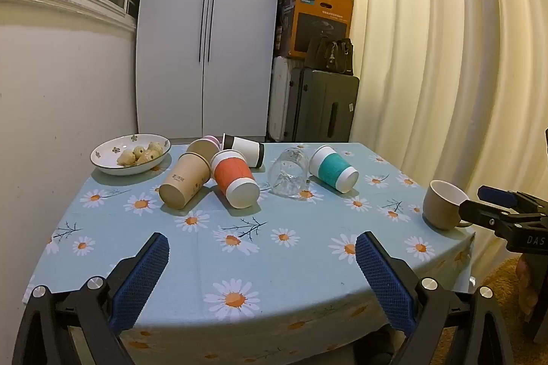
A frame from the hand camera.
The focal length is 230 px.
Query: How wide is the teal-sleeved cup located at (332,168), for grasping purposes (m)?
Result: 0.066
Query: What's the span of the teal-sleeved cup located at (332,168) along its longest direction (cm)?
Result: 10.8
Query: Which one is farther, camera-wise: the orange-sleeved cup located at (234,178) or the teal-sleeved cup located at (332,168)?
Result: teal-sleeved cup
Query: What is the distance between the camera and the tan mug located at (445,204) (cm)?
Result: 32.5
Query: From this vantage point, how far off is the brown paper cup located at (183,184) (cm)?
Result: 35.6
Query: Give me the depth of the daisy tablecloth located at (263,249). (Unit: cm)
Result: 30.9
